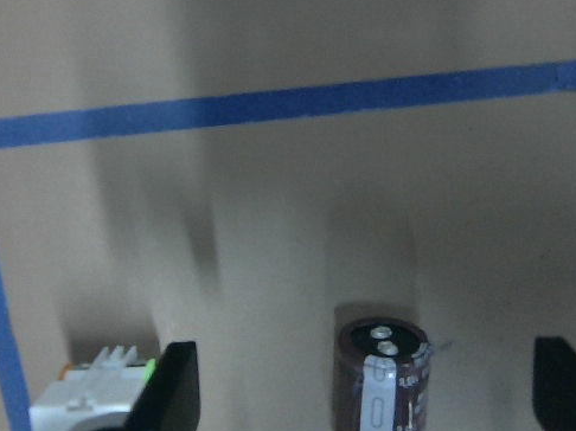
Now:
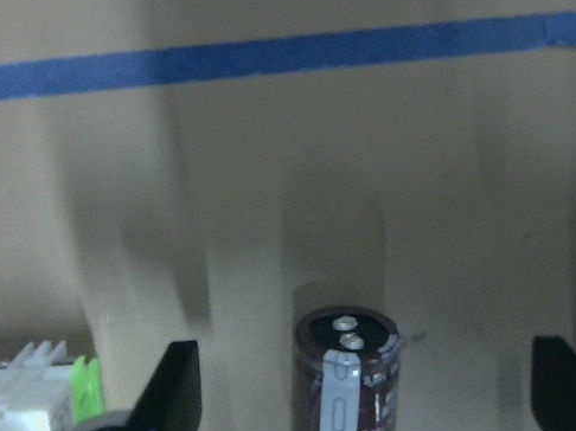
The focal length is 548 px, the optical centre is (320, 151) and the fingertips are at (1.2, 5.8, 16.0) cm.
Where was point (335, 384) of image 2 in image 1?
[374, 385]
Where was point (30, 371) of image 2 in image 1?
[109, 371]
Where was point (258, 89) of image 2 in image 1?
[306, 129]
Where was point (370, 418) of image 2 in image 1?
[404, 415]
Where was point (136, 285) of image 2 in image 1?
[199, 299]
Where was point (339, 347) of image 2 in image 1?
[377, 353]
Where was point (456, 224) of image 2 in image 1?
[480, 246]
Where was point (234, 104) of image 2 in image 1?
[283, 142]
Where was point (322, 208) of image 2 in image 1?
[361, 233]
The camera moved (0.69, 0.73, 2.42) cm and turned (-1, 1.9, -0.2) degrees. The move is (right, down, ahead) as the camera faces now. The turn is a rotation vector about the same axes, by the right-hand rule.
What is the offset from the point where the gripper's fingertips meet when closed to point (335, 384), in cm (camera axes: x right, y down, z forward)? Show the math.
In image 1: (374, 385)
Lens distortion: small
With the camera's turn undone = (374, 385) rotated by (1, -1.9, 0.2) degrees = (355, 373)
Disparity in x = 355 - 335 = 20 px
Pixels from centre = 355 - 320 = 35 px
Depth = (focal length · move right - pixels from centre · move ahead) / disparity = (548 · 0.69 - 35 · 2.42) / 20 = (378.12 - 84.7) / 20 = 293.42 / 20 = 14.7 cm
Right of the camera = (x - centre x) · depth / focal length = (335 - 320) · 14.7 / 548 = 0.4 cm
Down from the camera = (y - centre y) · depth / focal length = (384 - 151) · 14.7 / 548 = 6.3 cm
Offset = (right, down, depth) - fingertips = (0.4, 6.3, 14.7) - (1.2, 5.8, 16.0) = (-0.8, 0.5, -1.3) cm
Is that point where the fingertips would close? yes
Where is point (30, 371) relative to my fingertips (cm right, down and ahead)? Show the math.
In image 1: (109, 371)
Lens distortion: small
With the camera's turn undone = (109, 371) rotated by (1, -1.9, 0.2) degrees = (89, 362)
Disparity in x = 89 - 30 = 59 px
Pixels from centre = 89 - 320 = -231 px
Depth = (focal length · move right - pixels from centre · move ahead) / disparity = (548 · 0.69 - (-231) · 2.42) / 59 = (378.12 - (-559.02)) / 59 = 937.14 / 59 = 15.9 cm
Right of the camera = (x - centre x) · depth / focal length = (30 - 320) · 15.9 / 548 = -8.4 cm
Down from the camera = (y - centre y) · depth / focal length = (371 - 151) · 15.9 / 548 = 6.4 cm
Offset = (right, down, depth) - fingertips = (-8.4, 6.4, 15.9) - (1.2, 5.8, 16.0) = (-9.6, 0.6, -0.1) cm
Is that point where the fingertips would close? no
